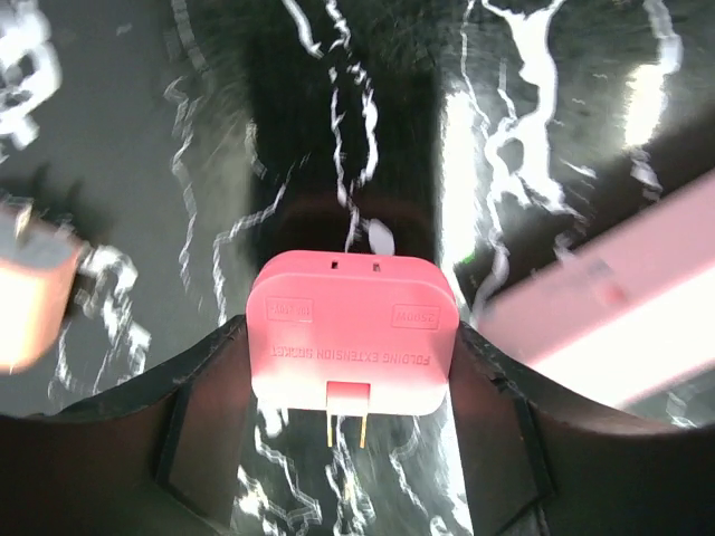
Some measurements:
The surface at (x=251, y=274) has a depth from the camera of 16.3 cm.
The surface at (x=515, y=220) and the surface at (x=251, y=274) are 9.8 cm apart.
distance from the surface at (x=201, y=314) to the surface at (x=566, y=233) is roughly 14.1 cm
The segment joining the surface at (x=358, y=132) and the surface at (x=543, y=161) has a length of 6.2 cm.
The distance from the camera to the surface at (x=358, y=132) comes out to 13.9 cm.
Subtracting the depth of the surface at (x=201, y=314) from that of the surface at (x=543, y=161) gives -2.9 cm.
